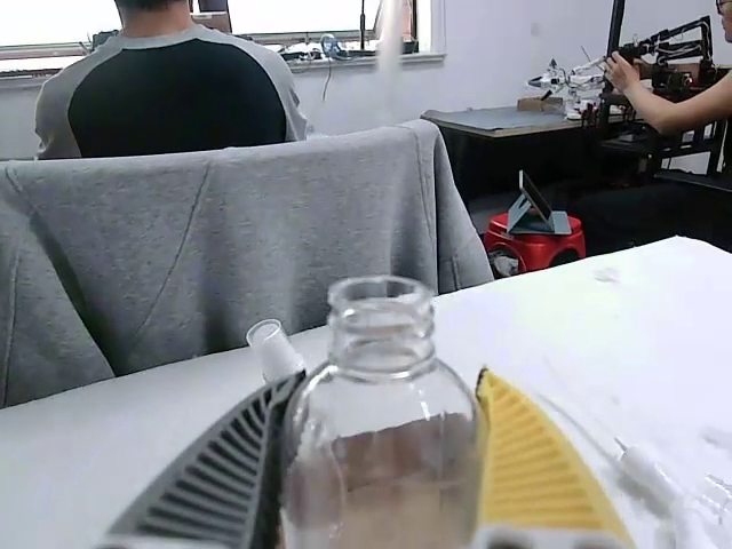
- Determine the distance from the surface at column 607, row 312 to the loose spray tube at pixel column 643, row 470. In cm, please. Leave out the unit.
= 19.5
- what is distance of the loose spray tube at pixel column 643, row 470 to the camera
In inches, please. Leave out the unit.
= 12.8
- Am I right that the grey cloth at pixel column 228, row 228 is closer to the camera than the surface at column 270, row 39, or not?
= Yep
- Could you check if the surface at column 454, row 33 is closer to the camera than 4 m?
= Yep
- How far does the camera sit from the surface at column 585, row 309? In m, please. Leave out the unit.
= 0.503
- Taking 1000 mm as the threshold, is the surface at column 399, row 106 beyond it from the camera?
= Yep
